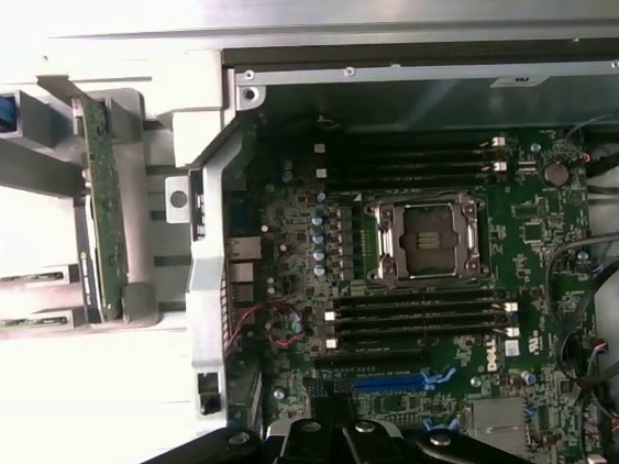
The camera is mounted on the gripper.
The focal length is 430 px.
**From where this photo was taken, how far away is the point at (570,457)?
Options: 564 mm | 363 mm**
363 mm

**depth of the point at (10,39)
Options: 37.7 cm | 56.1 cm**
37.7 cm

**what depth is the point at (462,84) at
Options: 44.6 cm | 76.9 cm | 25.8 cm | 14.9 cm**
25.8 cm

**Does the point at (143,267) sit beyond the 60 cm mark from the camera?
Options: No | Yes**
No

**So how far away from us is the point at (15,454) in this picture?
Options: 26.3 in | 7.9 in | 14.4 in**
14.4 in

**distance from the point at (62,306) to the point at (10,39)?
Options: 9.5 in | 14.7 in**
9.5 in

